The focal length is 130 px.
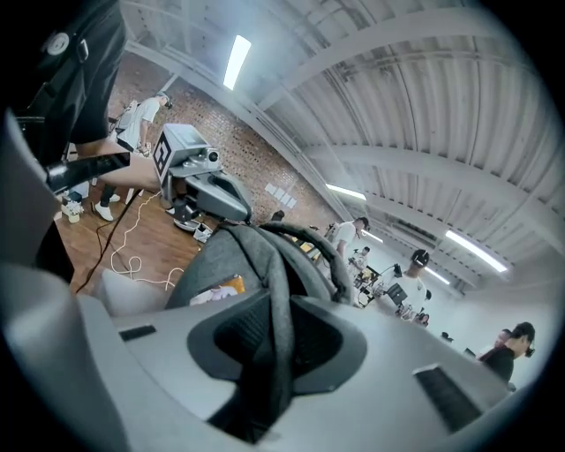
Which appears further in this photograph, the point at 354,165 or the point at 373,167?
the point at 354,165

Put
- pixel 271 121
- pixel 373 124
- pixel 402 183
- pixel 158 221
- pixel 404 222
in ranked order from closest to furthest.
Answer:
pixel 373 124
pixel 158 221
pixel 402 183
pixel 271 121
pixel 404 222

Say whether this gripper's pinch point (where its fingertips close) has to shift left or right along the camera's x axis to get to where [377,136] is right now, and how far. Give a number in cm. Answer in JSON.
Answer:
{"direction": "right", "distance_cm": 155.2}

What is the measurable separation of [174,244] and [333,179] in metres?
4.488

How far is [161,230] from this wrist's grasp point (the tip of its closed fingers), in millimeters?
2386

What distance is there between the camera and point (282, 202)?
14.309ft

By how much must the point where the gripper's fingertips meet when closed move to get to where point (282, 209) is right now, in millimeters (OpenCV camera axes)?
(33, -593, 4374)

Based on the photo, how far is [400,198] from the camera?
8.447ft

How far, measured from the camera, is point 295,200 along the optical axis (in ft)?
15.024

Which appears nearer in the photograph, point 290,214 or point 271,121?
point 271,121

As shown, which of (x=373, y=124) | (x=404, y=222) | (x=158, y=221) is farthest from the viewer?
(x=404, y=222)

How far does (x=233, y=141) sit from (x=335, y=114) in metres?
2.410

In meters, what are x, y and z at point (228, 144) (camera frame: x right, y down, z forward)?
(-1.323, -2.032, 2.909)

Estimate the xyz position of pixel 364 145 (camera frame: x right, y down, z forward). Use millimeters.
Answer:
(1539, -1496, 2028)

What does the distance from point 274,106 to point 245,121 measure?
796mm

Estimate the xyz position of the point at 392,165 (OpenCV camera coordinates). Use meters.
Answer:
(1.736, -0.941, 1.628)

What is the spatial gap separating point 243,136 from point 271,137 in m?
0.741

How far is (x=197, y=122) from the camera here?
233.5 centimetres

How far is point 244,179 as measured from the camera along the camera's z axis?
3.495m

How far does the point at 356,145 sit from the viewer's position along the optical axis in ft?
7.048

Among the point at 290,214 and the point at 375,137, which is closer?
the point at 375,137

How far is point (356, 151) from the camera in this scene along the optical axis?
2131 millimetres

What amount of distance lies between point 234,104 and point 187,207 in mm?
3738

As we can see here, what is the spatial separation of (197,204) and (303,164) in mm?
4234

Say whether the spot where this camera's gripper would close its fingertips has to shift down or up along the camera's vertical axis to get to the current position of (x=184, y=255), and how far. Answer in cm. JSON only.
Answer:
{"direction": "down", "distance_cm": 36.8}

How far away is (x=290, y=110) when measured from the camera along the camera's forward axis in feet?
7.742

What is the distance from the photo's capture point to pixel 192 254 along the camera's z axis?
1729 millimetres
